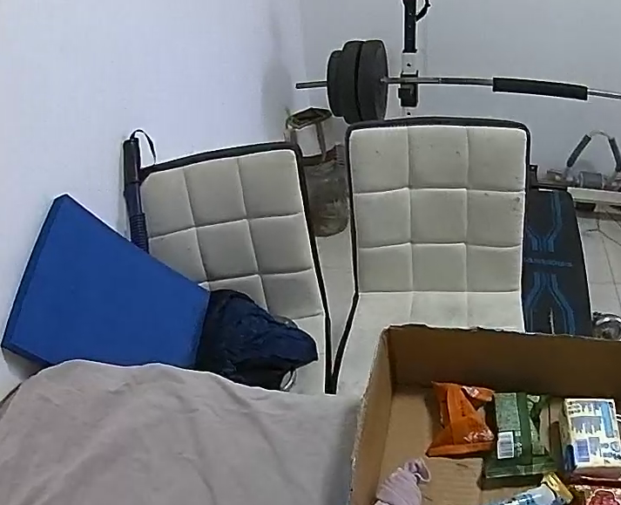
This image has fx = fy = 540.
Question: Check whether the distance from the camera to pixel [550, 59] exceeds 400 centimeters.
Answer: no

Question: I need the actual distance from pixel [89, 30] to pixel [484, 395], not the on-screen one. Give it in centimeters.
Answer: 95.7 centimeters

Question: Pixel [484, 395] and pixel [301, 359]: which one is nearer to the camera?
Answer: pixel [484, 395]

Question: Ranking pixel [403, 457] and pixel [89, 30] by distance from the camera, which comes out farther?
Answer: pixel [89, 30]

